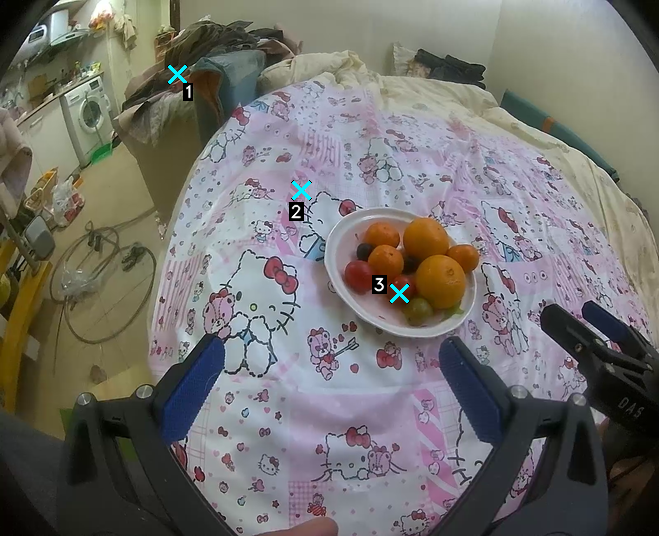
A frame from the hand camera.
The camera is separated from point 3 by 0.276 meters.
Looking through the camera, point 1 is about 0.489 meters away.
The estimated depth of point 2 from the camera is 0.366 meters.
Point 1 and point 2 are 0.626 meters apart.
